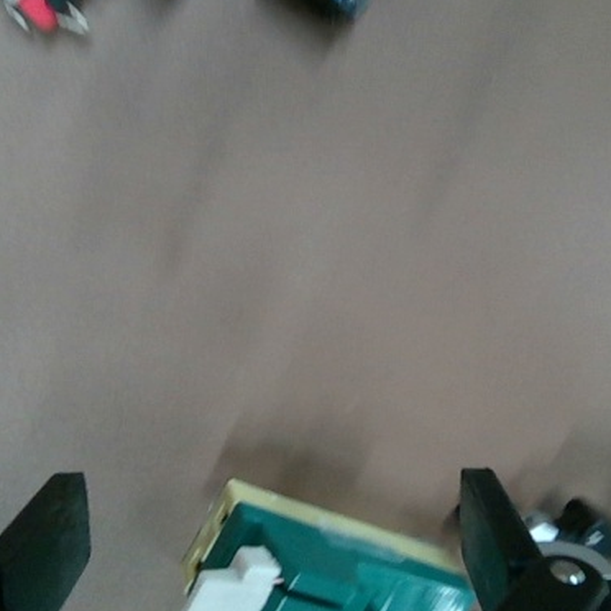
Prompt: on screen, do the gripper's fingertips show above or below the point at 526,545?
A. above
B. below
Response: A. above

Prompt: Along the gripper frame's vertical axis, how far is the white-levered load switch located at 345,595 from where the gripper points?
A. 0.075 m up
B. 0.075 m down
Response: B. 0.075 m down

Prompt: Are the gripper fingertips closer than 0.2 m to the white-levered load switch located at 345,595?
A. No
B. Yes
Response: B. Yes

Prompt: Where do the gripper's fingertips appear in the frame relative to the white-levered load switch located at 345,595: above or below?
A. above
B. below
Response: A. above

